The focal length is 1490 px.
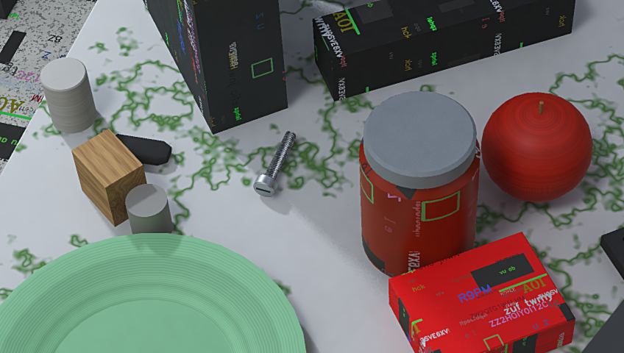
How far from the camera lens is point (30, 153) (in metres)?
1.026

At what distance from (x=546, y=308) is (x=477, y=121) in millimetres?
178

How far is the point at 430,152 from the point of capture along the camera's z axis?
2.842 ft

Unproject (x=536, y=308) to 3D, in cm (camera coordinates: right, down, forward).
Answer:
(13.5, 7.9, 89.3)

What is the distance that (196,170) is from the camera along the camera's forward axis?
1010 mm

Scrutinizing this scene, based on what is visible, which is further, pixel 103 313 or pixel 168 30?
pixel 168 30

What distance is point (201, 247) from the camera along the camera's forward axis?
94.9cm

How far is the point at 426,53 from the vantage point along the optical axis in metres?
1.036

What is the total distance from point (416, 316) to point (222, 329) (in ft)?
0.400

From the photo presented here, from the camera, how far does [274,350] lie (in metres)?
0.902

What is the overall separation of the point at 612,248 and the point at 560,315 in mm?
73

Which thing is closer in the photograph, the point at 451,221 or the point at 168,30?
the point at 451,221

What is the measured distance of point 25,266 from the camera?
966 mm

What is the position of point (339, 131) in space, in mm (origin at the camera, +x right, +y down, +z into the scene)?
(19, -31, 1026)

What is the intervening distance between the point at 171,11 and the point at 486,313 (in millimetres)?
303

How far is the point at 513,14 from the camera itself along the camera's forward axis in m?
1.036

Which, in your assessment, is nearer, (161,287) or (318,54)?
(161,287)
